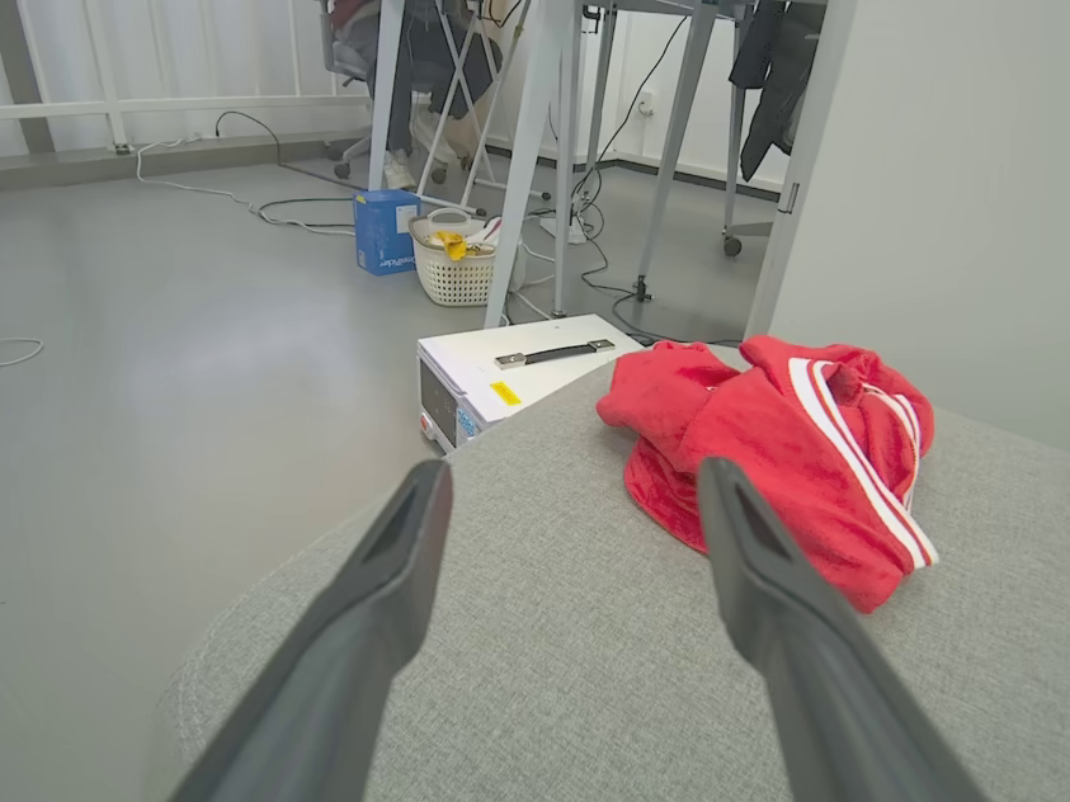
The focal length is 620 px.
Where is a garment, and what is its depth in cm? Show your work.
Position in the image: (819, 420)
Edge pixels: (612, 385), (910, 498)
Apparent span = sqrt((910 - 612)^2 + (498 - 385)^2) = 319 px
Real span ≈ 15.7 cm
Depth = focal length * real span / apparent span = 620 * 15.7 / 319 = 30.5 cm
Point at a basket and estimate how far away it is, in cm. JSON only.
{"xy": [457, 281], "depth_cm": 129.9}
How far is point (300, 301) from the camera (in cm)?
139.8
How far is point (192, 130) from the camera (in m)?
2.18
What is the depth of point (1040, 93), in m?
0.50
